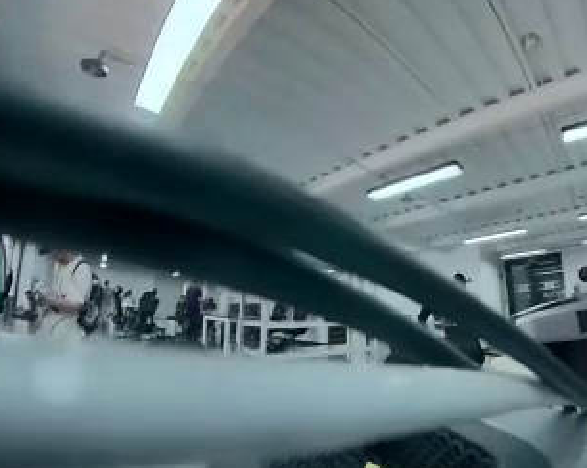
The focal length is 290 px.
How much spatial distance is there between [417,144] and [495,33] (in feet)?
4.35

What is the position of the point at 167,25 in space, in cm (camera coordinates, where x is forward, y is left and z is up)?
(129.8, 68.7, 104.3)

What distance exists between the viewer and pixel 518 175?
3.07m

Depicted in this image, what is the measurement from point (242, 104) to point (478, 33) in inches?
76.13

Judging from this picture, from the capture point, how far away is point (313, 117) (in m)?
2.56

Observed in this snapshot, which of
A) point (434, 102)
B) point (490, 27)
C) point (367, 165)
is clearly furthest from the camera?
point (367, 165)

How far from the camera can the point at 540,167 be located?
2769 mm

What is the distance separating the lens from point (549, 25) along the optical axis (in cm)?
113.6

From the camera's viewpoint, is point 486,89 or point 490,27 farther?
point 486,89

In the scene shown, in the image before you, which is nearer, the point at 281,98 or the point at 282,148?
the point at 281,98

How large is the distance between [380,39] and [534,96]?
134.8 cm

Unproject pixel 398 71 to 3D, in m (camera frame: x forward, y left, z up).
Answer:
(1.872, -0.724, 1.212)

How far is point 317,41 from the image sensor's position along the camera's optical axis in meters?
1.72

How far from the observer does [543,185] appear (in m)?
3.01

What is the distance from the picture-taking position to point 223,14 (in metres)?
1.57

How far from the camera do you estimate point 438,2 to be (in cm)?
127.6

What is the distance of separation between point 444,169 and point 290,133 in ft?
5.19
